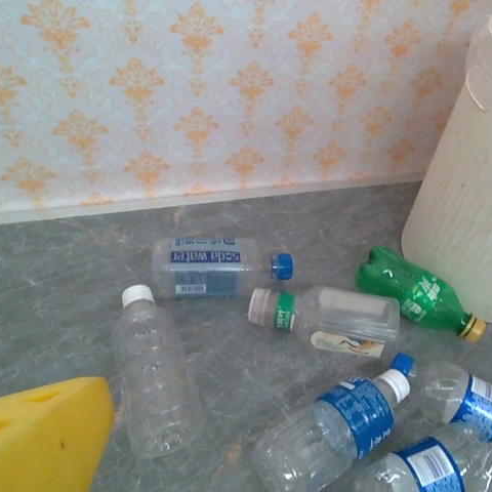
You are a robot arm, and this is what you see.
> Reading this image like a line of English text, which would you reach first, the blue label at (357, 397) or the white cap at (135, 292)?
the white cap
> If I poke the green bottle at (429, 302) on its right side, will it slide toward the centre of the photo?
yes
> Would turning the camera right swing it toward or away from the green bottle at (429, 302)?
toward
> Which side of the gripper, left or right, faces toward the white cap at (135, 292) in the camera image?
left
